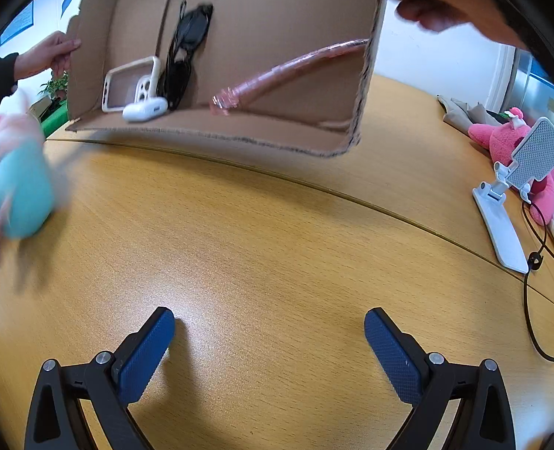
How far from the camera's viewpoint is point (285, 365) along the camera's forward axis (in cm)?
9.4

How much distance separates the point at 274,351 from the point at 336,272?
0.189ft

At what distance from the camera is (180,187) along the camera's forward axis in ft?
0.58

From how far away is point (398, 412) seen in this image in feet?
0.24

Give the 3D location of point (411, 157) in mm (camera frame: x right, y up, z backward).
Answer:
(156, 80, -222)

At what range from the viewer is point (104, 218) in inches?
6.10

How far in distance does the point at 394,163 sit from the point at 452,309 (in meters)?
0.16

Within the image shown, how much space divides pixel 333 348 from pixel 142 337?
8.8 centimetres

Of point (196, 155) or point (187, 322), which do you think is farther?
point (196, 155)

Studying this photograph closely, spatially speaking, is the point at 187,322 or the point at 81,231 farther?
the point at 81,231

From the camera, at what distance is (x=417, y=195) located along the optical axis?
177mm

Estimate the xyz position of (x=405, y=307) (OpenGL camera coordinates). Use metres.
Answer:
(0.076, -0.047, -0.111)

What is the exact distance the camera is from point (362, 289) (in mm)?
120

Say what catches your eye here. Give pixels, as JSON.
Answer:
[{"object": "pink plush toy", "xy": [502, 140]}, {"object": "black cable", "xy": [535, 261]}, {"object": "white phone stand", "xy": [502, 228]}, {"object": "cardboard box", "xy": [292, 129]}, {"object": "pink wrapped stick", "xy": [292, 71]}]

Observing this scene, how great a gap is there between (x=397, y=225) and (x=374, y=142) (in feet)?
0.43

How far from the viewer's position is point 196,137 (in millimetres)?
230

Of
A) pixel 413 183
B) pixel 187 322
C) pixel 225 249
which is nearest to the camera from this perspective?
pixel 187 322

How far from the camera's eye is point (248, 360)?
9.5 cm
